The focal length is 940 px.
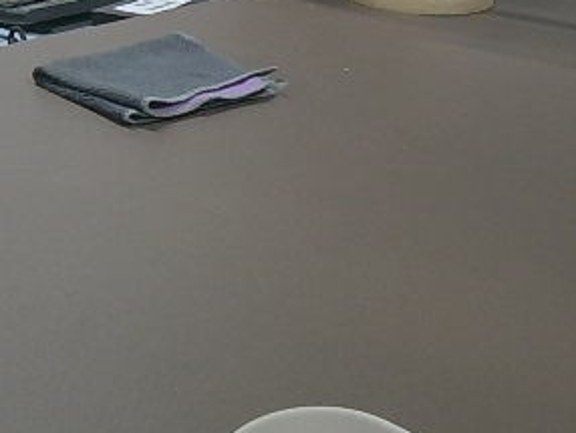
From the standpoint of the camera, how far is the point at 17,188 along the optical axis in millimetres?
492

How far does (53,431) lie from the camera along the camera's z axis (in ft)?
1.035

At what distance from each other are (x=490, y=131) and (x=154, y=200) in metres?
0.226

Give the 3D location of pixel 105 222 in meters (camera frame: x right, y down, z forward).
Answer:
(-0.088, 0.003, 0.458)

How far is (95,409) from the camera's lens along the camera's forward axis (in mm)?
327

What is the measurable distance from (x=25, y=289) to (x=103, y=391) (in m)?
0.083

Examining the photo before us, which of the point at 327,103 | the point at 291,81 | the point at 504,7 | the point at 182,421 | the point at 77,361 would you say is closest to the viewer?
the point at 182,421

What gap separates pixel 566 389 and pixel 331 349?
0.089m

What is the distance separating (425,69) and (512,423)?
42.7 centimetres

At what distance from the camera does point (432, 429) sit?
1.045ft

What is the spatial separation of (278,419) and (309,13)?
0.619m

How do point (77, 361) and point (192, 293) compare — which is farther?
point (192, 293)

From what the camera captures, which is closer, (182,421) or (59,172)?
(182,421)

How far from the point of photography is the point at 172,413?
1.066 ft

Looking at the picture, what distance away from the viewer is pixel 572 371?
35.1 cm

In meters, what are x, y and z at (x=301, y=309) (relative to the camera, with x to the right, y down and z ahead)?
(0.006, 0.038, 0.389)

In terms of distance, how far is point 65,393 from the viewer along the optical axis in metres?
0.335

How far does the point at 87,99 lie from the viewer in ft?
1.999

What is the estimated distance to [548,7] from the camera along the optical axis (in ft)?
3.006

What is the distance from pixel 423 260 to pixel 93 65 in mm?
327

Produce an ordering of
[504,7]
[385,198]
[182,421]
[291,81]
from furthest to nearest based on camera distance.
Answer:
[504,7]
[291,81]
[385,198]
[182,421]

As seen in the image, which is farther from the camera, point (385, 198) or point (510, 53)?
point (510, 53)

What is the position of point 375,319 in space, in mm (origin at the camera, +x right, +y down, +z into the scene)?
(36, 42, 382)
